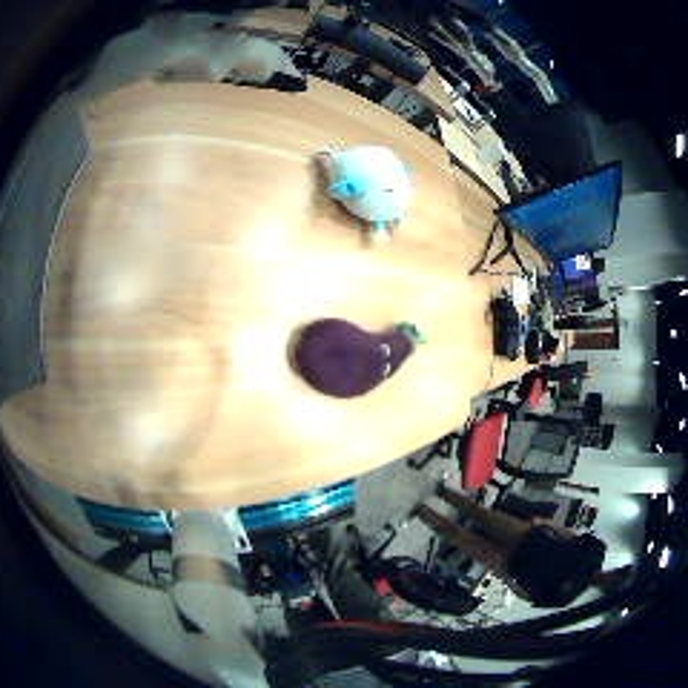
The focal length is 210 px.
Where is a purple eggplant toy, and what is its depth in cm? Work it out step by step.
Pixel: (348, 354)
Endpoints: (349, 398), (355, 324)
Apparent size = √((355 − 349)² + (398 − 324)²) = 74 px
Actual size ≈ 7.9 cm
Distance = focal length × actual size ÷ apparent size = 210 × 7.9 ÷ 74 = 22.4 cm
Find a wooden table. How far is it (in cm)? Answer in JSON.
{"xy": [176, 288], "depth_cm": 18.0}
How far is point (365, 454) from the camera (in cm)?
29.6
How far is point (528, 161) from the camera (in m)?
1.466
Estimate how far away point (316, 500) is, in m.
0.289
